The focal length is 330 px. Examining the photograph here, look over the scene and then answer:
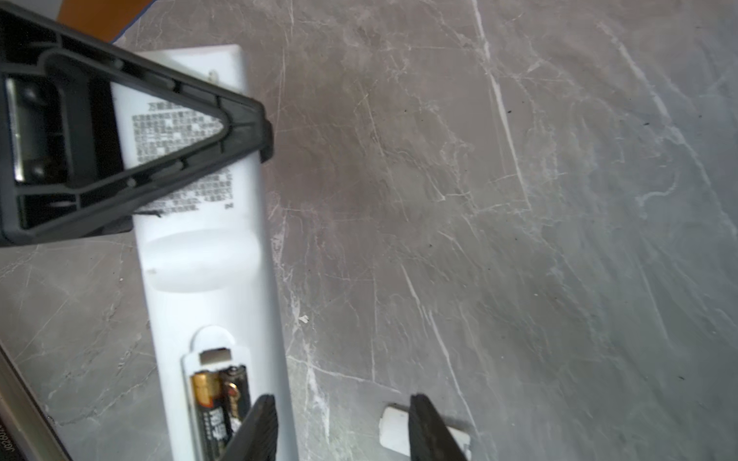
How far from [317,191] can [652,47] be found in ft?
1.087

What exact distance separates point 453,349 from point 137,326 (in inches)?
10.69

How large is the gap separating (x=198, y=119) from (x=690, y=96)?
1.280 feet

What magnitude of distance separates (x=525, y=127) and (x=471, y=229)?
0.104 m

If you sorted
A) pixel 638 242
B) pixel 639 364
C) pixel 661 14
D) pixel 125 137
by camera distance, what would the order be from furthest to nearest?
pixel 661 14, pixel 638 242, pixel 639 364, pixel 125 137

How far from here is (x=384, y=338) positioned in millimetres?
262

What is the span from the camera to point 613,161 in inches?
11.31

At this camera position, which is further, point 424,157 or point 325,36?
point 325,36

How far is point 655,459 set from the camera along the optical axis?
0.228m

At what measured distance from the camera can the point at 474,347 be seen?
0.255 meters

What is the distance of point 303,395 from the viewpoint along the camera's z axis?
25.5cm

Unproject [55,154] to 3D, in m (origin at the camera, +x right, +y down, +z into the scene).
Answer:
(-0.100, -0.023, 0.097)

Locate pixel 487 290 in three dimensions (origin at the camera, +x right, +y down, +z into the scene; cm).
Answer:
(9.2, 4.4, 26.6)

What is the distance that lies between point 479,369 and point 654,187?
0.198 m

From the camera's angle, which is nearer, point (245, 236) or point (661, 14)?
point (245, 236)

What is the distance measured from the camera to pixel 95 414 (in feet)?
0.859

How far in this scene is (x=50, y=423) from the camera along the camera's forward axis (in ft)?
0.864

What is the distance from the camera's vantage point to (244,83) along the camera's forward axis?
120mm

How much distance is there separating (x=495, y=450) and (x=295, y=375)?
15.1 cm

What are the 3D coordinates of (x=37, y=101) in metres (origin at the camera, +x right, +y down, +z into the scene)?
(-0.099, -0.036, 0.091)

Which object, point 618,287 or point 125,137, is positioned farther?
point 618,287

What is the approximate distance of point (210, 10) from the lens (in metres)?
0.384

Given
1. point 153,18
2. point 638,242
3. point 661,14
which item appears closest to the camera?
point 638,242
